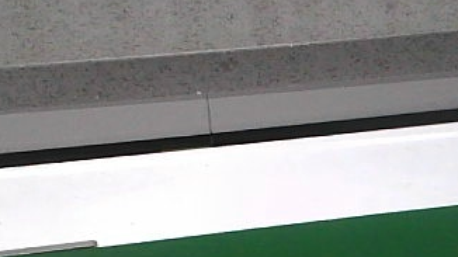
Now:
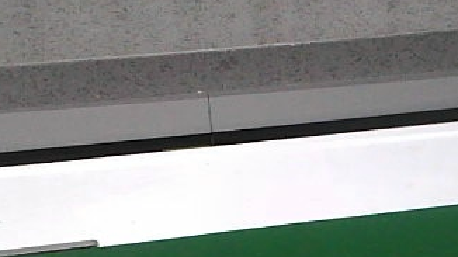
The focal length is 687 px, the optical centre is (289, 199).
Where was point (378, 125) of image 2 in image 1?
[378, 126]
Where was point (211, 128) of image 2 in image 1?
[211, 129]
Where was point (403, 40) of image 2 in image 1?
[402, 40]
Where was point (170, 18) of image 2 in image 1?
[170, 20]
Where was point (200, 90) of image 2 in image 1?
[199, 91]
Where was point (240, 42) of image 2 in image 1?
[240, 43]
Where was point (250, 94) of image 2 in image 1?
[249, 95]
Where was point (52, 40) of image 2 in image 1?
[52, 41]
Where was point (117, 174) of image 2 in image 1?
[116, 175]
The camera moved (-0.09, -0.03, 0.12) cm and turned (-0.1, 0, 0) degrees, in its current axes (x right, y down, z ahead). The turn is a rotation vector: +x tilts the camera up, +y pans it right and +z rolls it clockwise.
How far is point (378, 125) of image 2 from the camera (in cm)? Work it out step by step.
In image 1: (378, 126)
Lens distortion: small
With the camera's turn undone = (378, 126) rotated by (0.1, 0, 0) degrees = (378, 125)
Disparity in x = 378 − 378 = 0 px, too small to triangulate
Depth by eye ≈ 64.5 cm
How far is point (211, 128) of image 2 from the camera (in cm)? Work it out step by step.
In image 1: (211, 129)
Lens distortion: small
With the camera's turn undone = (211, 129) rotated by (0.1, 0, 0) degrees = (211, 128)
Disparity in x = 211 − 211 = 0 px, too small to triangulate
Depth by eye ≈ 62.5 cm
